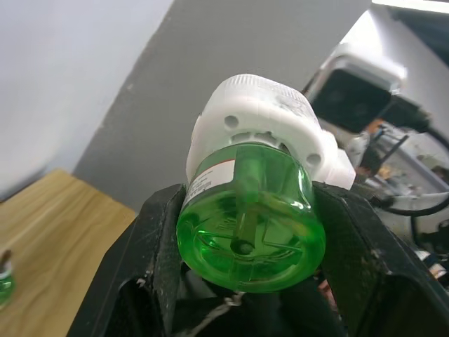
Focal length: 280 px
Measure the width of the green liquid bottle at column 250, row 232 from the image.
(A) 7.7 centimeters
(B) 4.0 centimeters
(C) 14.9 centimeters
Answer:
B
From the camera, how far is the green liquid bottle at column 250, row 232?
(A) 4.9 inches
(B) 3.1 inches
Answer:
B
